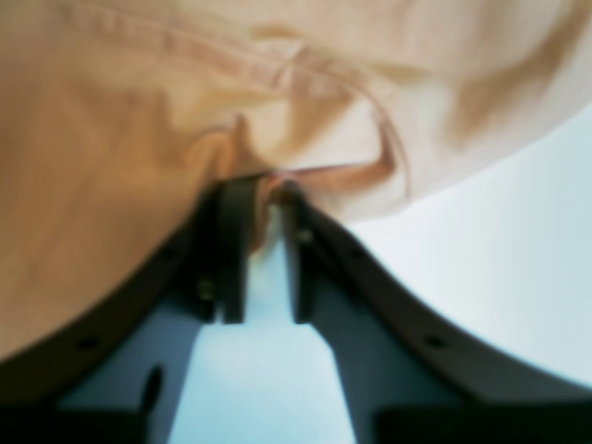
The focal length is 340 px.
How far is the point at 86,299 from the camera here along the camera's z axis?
0.350ft

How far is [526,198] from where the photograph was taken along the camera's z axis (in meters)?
0.137

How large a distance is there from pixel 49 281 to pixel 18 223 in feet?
0.070

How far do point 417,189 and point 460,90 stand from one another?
0.037 metres

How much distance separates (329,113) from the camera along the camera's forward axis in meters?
0.113

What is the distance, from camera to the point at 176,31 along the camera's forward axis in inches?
4.22

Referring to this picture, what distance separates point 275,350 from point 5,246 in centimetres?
9.9

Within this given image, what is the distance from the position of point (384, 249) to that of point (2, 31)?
0.147 m

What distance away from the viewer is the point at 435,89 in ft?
0.393

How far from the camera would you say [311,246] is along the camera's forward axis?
8.9 centimetres

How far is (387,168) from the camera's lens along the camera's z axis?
0.116 m

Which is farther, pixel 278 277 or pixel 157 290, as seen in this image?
pixel 278 277

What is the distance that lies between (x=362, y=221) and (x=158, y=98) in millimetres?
79

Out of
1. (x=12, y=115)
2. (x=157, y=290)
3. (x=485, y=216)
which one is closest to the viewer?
(x=157, y=290)

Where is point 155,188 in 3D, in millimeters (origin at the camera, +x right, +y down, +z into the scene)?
(-47, -11, 108)

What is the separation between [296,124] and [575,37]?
10.0 cm

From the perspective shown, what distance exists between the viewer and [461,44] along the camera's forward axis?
122mm

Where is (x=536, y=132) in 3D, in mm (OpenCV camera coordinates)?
(84, -32, 128)

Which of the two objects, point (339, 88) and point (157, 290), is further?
point (339, 88)

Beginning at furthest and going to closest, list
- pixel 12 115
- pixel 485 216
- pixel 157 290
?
pixel 485 216, pixel 12 115, pixel 157 290

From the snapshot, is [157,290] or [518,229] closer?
[157,290]

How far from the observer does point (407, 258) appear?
0.429 ft

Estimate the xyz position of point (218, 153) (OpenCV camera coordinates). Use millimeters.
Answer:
(-26, -22, 109)
